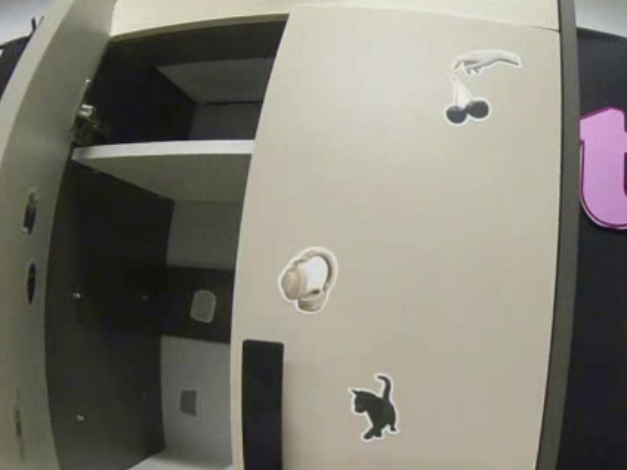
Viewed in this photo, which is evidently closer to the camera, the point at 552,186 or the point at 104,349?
the point at 552,186

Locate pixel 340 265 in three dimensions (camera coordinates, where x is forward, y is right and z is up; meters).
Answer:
(0.377, 0.022, -0.027)

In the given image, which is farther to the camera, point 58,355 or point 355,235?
point 58,355

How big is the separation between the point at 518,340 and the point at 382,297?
117mm

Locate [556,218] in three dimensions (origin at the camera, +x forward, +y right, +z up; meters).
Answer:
(0.352, 0.197, 0.020)

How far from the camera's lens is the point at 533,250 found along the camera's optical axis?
35.2 cm

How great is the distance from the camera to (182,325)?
74.0 centimetres

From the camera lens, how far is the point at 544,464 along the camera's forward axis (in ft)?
1.056

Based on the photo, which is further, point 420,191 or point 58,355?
point 58,355

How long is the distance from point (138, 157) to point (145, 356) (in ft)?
1.179

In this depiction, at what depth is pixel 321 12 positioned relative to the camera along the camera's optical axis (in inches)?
17.07

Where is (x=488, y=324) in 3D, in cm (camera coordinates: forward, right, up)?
(34.8, 13.7, -8.0)

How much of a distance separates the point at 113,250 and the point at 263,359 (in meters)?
0.390

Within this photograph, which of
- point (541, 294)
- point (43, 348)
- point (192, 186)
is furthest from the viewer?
point (192, 186)

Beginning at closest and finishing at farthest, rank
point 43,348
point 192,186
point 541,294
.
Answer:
point 541,294 → point 43,348 → point 192,186

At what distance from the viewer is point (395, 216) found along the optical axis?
37.6cm

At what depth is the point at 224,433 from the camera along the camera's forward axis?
701mm

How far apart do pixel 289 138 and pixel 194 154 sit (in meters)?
0.161

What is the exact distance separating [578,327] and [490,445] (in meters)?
0.521

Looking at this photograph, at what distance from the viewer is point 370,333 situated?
1.193 feet

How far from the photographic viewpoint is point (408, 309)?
36.1cm

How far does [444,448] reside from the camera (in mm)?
339

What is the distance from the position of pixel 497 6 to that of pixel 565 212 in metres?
0.251
